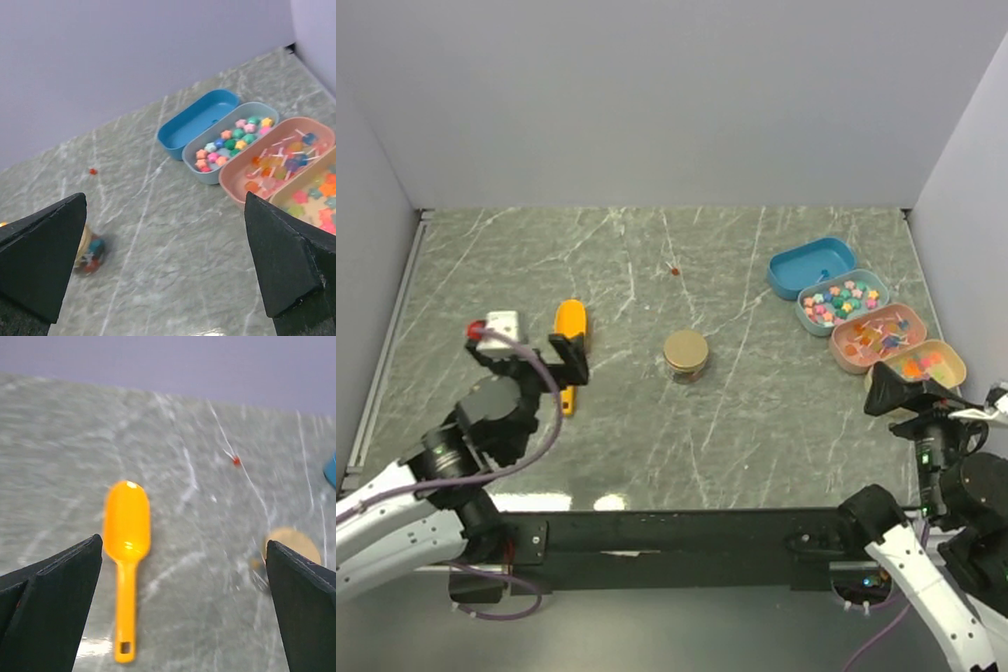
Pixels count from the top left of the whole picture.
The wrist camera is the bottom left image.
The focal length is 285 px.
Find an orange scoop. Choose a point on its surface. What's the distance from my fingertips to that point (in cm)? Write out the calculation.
Where the fingertips would meet: at (184, 545), depth ≈ 14.9 cm
Orange scoop: at (127, 546), depth ≈ 36.1 cm
Ahead = object depth - fingertip depth = 36.1 - 14.9 = 21.2 cm
Right of the fingertips ≈ -8.1 cm
Down from the fingertips ≈ 2.6 cm
Distance = √(ahead² + right² + down²) = √(21.2² + (-8.1)² + 2.6²) = 22.8 cm
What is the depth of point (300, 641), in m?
0.10
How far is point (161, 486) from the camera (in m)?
0.48
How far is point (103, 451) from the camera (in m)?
0.50
